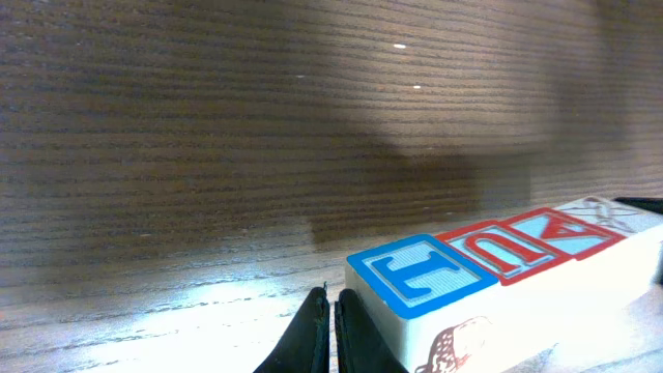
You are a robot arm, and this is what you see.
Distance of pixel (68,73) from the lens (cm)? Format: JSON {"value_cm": 9.5}
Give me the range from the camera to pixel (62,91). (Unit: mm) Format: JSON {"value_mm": 95}
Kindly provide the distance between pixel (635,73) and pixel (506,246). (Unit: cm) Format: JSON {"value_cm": 18.5}
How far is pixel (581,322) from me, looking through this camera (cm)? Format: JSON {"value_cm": 10.3}
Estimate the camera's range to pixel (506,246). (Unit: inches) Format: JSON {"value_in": 3.9}
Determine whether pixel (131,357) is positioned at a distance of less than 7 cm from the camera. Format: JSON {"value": false}
